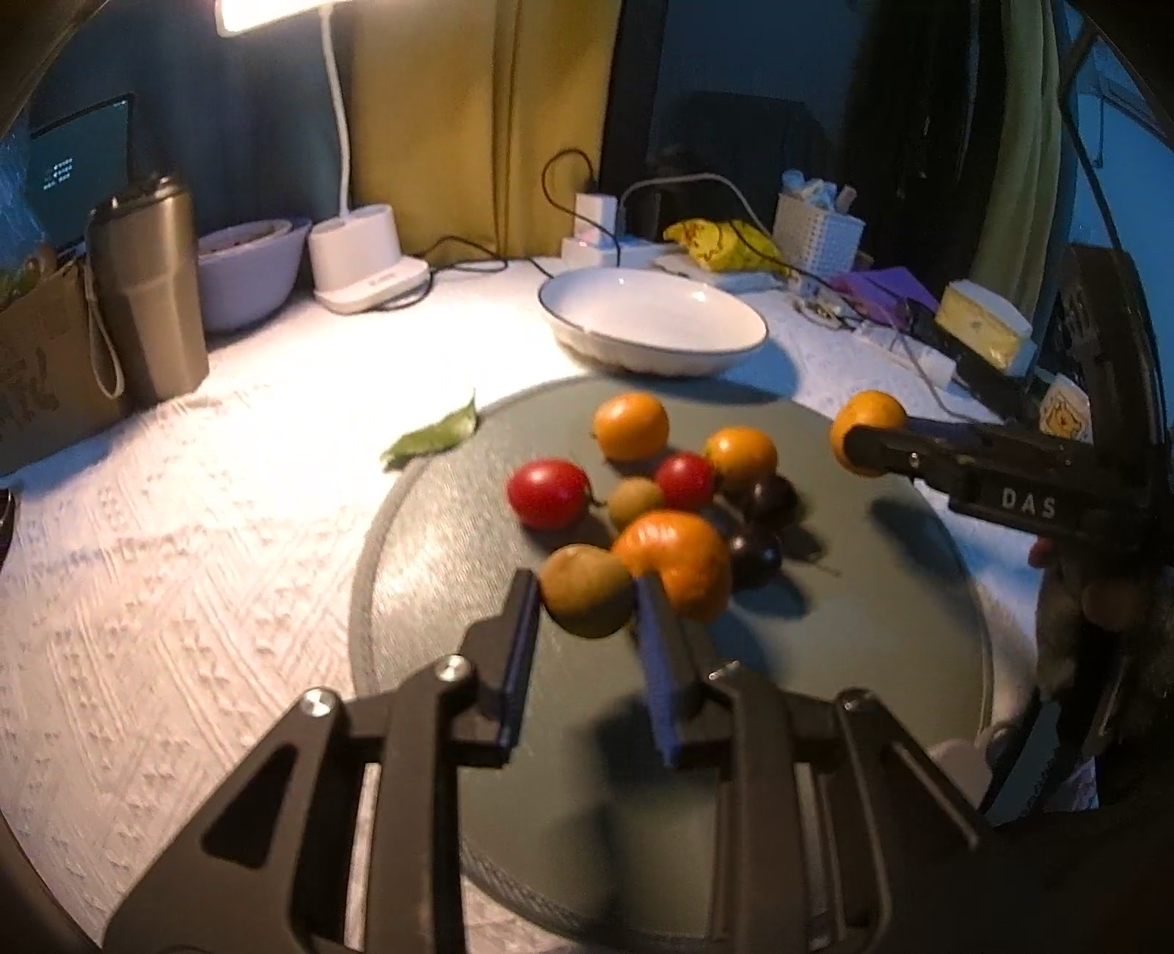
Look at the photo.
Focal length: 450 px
- Could you estimate how far the green fruit at x=588, y=591 is from the camera?
A. 109 millimeters
B. 74 millimeters
- A
- Do you know how wide the green fruit at x=588, y=591 is?
A. 46 millimeters
B. 92 millimeters
C. 23 millimeters
- C
- Work out whether the desk lamp at x=360, y=266 or the green leaf at x=458, y=425 is the more distant one.
A. the green leaf
B. the desk lamp
- B
- Could you check which is nearer to the camera, the large orange at x=674, y=544 or the white bowl at x=629, y=319?
A. the large orange
B. the white bowl
- A
